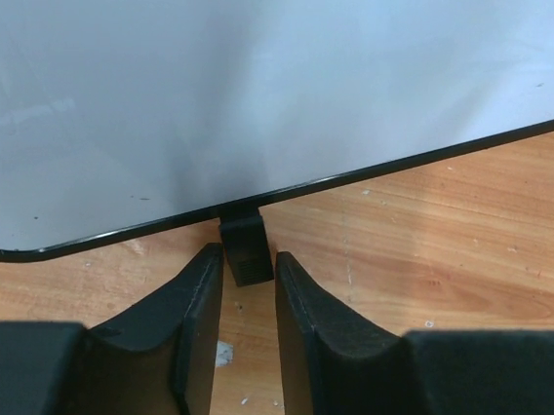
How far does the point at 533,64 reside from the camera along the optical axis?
0.113 meters

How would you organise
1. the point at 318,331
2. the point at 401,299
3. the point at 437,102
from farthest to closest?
the point at 401,299
the point at 437,102
the point at 318,331

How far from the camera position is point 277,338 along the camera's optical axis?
155 millimetres

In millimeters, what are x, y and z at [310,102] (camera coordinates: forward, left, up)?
(101, -8, 25)

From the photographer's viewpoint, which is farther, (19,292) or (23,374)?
(19,292)

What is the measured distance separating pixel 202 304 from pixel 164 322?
17 millimetres

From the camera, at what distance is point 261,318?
154mm

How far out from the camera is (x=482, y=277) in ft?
0.555

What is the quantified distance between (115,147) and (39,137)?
0.053 feet

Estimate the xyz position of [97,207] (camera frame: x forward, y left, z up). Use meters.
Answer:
(0.111, 0.049, 0.000)

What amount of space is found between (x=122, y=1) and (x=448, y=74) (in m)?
0.078

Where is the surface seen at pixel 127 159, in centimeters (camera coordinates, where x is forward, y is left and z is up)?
(10.0, 3.6, 1.2)

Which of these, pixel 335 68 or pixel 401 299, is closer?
pixel 335 68

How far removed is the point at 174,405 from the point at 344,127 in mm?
78

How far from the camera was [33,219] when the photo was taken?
0.354 ft

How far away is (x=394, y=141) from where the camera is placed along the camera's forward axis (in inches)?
4.88

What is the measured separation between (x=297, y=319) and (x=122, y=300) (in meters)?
0.085

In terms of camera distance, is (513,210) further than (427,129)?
Yes

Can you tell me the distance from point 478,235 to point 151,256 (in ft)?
0.412

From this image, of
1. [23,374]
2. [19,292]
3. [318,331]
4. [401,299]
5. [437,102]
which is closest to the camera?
[23,374]

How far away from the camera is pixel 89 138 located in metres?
0.092

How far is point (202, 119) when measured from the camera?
9.6 cm

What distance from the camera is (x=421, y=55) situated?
0.324 feet
